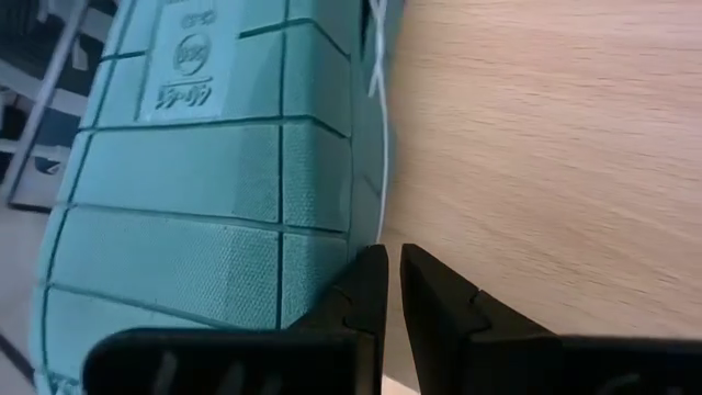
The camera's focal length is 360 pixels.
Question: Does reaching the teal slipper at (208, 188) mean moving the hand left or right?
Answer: Left

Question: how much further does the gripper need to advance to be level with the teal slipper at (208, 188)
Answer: Around 0.3 in

